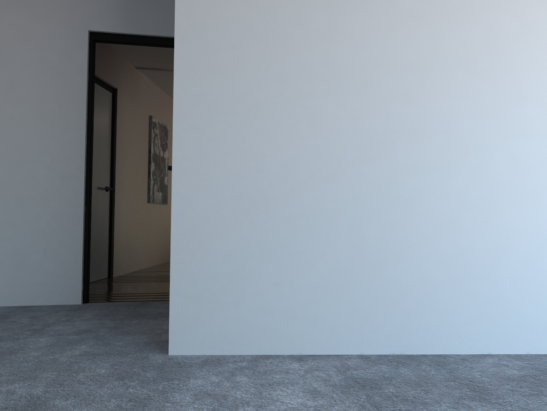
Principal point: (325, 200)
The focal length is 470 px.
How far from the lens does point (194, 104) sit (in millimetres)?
2285

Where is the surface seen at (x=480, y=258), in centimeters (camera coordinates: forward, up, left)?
(230, -28, -76)

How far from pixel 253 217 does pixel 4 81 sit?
257 cm

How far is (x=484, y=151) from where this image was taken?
2321mm

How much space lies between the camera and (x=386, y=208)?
2.29 meters

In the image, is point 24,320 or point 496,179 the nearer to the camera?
point 496,179

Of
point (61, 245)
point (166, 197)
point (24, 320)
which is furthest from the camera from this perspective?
point (166, 197)

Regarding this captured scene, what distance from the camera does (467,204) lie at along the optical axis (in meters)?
2.31

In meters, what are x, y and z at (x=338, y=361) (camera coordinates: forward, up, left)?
(2.15, -0.73, -0.06)

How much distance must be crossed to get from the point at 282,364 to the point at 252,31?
158 centimetres

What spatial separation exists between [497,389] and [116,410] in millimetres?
1384

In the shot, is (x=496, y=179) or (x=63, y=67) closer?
(x=496, y=179)

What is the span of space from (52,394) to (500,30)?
2.52 m

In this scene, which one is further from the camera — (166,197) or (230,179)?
(166,197)

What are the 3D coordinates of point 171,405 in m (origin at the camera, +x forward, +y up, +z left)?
(1.63, -0.71, 0.53)

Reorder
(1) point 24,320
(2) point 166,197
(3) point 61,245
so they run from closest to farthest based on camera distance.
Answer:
(1) point 24,320, (3) point 61,245, (2) point 166,197

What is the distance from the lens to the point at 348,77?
2.31 meters

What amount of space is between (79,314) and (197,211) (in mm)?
1551

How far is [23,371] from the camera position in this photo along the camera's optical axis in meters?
1.99

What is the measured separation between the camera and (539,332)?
2293mm

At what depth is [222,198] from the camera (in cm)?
227

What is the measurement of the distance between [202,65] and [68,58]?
6.32 ft

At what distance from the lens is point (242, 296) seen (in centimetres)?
226
